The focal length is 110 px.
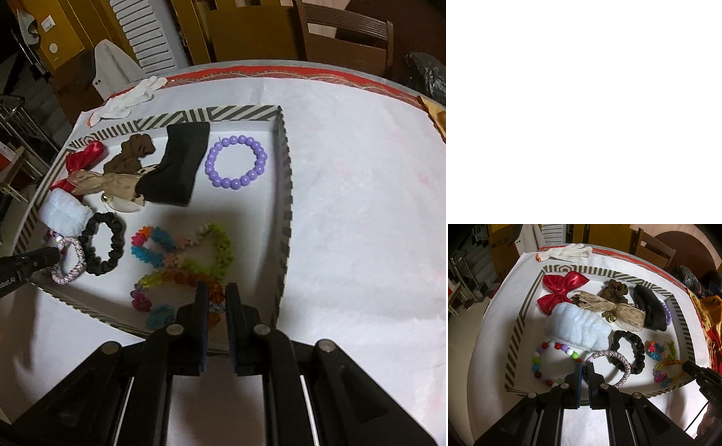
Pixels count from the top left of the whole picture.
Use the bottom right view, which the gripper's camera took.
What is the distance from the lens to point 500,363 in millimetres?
125

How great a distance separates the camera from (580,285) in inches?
6.79

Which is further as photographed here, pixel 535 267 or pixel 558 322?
pixel 535 267

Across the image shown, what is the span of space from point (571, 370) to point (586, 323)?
6.6 cm

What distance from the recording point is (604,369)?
143 millimetres

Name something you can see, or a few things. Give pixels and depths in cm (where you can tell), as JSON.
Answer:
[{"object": "striped-rim tray", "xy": [519, 319], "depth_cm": 12.1}, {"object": "multicoloured bead bracelet", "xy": [544, 359]}, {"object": "red bow", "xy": [560, 290], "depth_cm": 16.0}, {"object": "lilac braided bracelet", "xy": [626, 365]}, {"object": "white glove", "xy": [567, 253], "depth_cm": 24.8}]

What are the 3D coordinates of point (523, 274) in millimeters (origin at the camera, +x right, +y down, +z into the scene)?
(-163, -172, 205)

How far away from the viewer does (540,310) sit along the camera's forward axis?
16.5 centimetres

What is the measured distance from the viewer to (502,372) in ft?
0.397

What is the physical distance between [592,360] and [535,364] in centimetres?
7.7

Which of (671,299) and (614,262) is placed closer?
(671,299)

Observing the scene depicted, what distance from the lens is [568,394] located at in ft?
0.227

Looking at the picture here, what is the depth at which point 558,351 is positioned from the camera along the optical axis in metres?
0.144

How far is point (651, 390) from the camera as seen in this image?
13.6cm

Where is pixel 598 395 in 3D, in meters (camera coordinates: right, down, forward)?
(0.009, 0.041, 0.069)

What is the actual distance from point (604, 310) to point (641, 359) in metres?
0.097

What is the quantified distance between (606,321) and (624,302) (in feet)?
0.150

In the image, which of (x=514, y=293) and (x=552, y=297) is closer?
(x=552, y=297)
